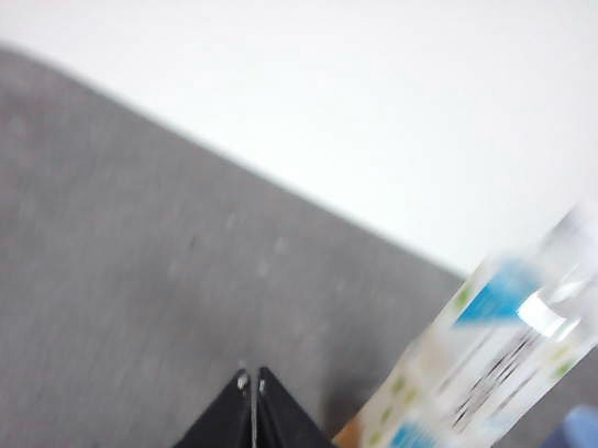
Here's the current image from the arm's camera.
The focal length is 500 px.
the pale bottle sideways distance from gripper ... 10.6cm to the right
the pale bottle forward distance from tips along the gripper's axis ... 10.1cm
